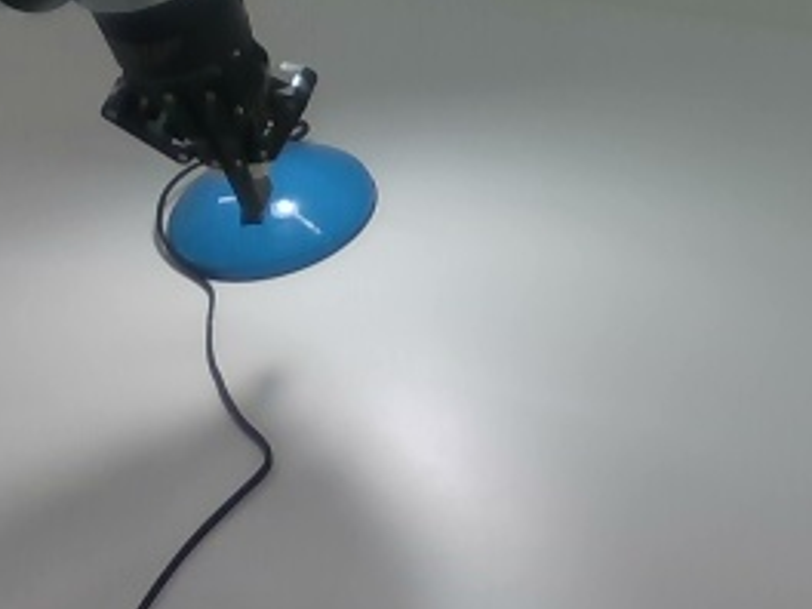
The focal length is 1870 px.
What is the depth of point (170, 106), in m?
1.050
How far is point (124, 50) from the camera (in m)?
1.003
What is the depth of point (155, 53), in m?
1.000
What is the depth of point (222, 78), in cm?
104.1
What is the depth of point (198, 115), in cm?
106.4
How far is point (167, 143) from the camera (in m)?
1.083
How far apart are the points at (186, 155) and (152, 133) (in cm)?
2.3
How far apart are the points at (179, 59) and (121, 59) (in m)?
0.035
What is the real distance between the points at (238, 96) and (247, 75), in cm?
1.9
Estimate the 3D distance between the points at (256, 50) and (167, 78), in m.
0.056
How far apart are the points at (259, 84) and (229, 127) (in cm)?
3.5
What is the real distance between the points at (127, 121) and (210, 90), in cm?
6.9
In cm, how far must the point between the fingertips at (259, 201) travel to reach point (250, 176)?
2.9
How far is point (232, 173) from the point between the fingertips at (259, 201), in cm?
3.5
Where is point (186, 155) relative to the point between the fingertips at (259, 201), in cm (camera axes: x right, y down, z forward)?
-3.6, -2.9, -3.6
